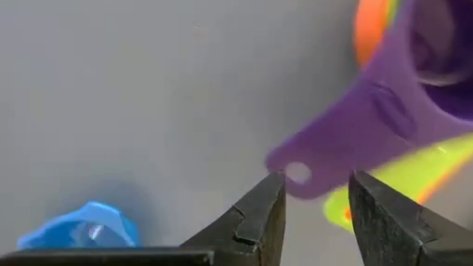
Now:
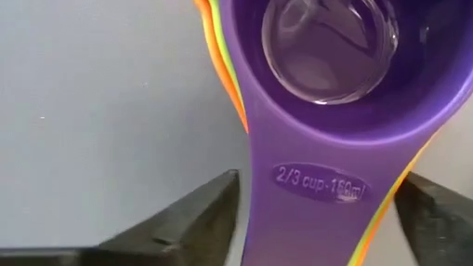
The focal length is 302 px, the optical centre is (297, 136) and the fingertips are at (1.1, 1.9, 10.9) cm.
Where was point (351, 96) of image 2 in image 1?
[434, 81]
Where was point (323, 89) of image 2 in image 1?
[419, 62]
